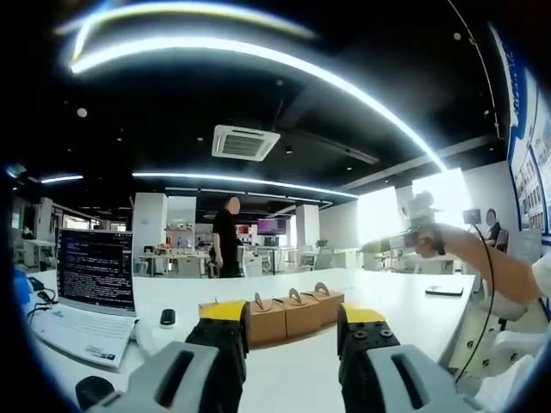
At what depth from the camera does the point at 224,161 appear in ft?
12.026

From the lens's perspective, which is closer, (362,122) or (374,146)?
(362,122)

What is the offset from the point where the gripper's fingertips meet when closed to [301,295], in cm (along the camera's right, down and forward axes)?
(3.8, 16.0, 35.5)

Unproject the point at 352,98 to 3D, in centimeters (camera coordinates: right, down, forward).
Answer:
(91.4, -176.2, 205.9)

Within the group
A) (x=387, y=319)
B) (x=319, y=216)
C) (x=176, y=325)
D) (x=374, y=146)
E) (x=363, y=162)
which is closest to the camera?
(x=176, y=325)

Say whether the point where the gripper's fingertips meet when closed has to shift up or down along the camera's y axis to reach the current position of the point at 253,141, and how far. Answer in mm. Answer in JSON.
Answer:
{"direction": "up", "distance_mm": 1226}

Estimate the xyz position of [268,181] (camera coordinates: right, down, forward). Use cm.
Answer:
(-53.2, -101.6, 455.3)

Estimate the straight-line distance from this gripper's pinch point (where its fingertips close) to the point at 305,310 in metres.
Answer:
0.325

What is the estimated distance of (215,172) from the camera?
405.0cm

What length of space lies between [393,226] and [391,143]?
247.9 centimetres

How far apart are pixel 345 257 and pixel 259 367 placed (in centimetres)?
466.7

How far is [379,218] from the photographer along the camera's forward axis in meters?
4.956

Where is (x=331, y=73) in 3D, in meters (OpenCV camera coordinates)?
(0.424, -1.457, 1.315)

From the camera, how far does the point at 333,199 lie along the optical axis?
228.45 inches

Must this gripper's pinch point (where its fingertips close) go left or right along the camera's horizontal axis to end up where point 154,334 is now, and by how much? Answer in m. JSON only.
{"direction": "left", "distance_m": 0.330}

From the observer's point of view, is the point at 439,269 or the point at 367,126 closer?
the point at 439,269

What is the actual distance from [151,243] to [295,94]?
4986 mm

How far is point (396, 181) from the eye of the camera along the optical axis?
4.579 m

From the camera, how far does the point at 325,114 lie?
247.3 centimetres

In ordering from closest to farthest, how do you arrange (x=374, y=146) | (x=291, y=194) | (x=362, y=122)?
1. (x=362, y=122)
2. (x=374, y=146)
3. (x=291, y=194)

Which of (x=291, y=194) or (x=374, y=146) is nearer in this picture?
(x=374, y=146)

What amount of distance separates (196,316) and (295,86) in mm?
2558

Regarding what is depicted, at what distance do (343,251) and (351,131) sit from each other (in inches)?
119.98

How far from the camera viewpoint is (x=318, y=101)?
2191mm

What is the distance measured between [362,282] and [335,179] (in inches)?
174.33

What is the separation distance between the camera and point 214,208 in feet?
18.554

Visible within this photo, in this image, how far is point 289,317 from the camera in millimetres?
382
